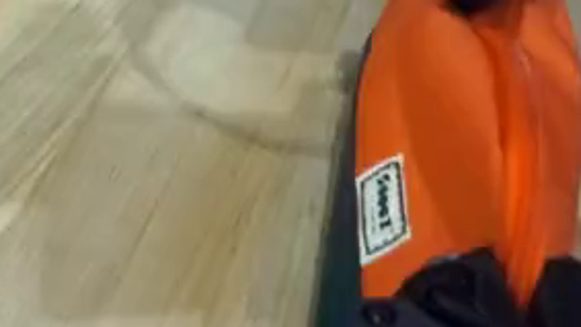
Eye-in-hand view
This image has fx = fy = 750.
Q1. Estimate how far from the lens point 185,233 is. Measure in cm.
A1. Around 28.4 cm.

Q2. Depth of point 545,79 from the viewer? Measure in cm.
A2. Around 22.6 cm.

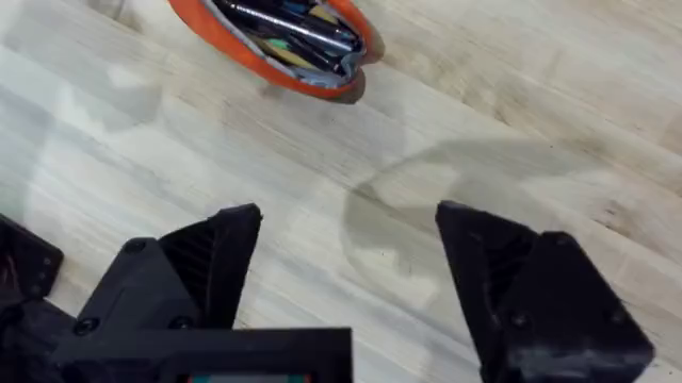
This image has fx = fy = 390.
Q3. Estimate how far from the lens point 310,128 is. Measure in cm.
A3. Around 42.4 cm.

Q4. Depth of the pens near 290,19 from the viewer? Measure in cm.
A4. Around 37.3 cm.

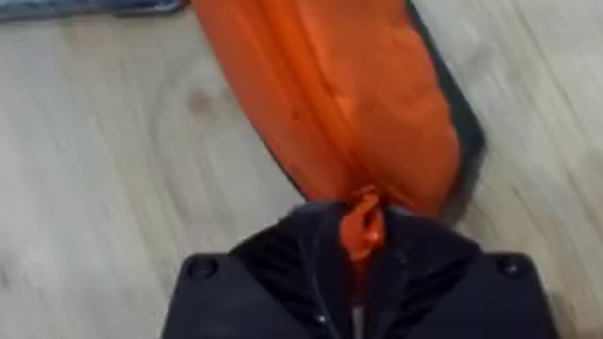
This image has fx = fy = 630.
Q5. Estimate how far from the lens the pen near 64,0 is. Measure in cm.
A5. Around 32.9 cm.

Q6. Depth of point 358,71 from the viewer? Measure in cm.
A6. Around 21.3 cm.

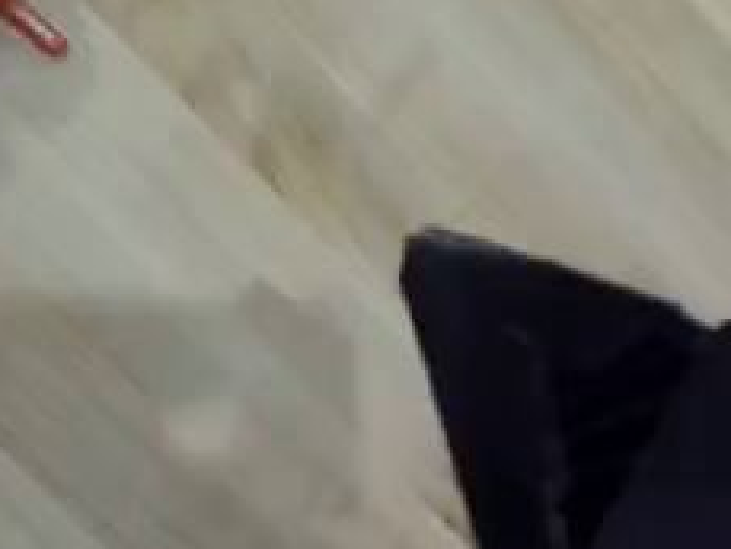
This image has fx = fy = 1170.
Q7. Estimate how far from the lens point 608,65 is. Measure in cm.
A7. Around 49.1 cm.

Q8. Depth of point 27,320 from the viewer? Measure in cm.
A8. Around 39.8 cm.

